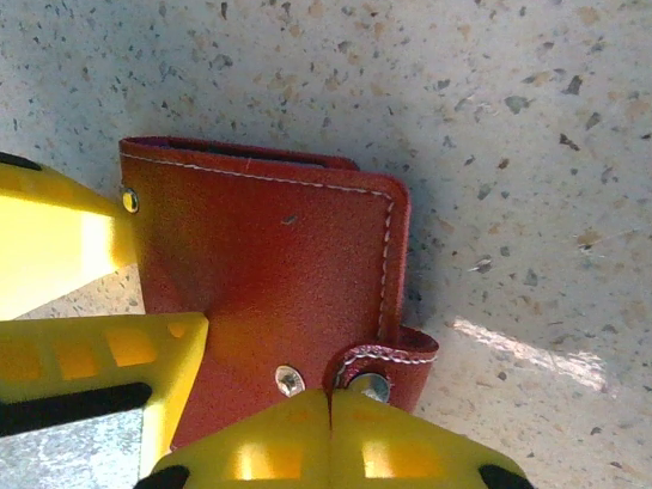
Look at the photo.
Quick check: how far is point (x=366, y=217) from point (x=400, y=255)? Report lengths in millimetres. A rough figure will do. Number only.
10
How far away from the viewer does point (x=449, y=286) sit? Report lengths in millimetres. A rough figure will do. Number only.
108
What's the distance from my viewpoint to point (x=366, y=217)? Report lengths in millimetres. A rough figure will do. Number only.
89
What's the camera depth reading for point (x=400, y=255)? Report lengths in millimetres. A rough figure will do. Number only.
88
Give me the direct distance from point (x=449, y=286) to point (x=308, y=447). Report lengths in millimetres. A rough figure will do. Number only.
54
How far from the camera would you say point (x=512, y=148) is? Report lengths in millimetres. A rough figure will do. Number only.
92
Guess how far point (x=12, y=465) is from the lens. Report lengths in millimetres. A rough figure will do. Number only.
76
